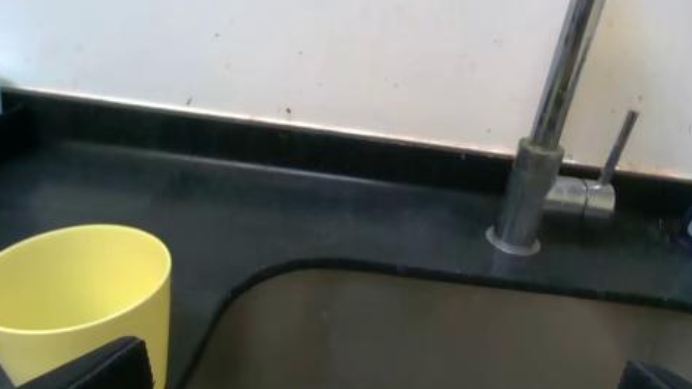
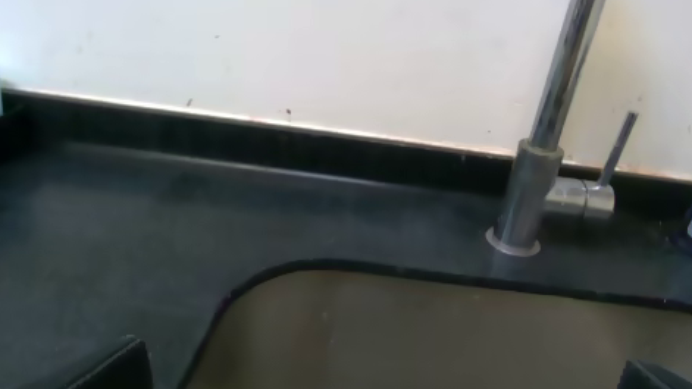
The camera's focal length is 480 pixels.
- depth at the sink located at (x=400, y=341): 0.294 metres.
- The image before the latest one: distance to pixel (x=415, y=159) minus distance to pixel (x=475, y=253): 0.079 metres.
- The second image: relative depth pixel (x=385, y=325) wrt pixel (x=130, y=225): -0.070 metres.
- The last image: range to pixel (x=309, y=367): 0.277 metres.
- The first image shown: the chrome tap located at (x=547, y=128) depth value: 0.335 metres.
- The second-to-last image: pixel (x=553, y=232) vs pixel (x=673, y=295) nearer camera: Pixel (x=673, y=295).
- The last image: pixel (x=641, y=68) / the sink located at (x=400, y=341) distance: 0.312 metres.
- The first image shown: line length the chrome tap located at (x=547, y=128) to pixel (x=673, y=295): 0.153 metres.
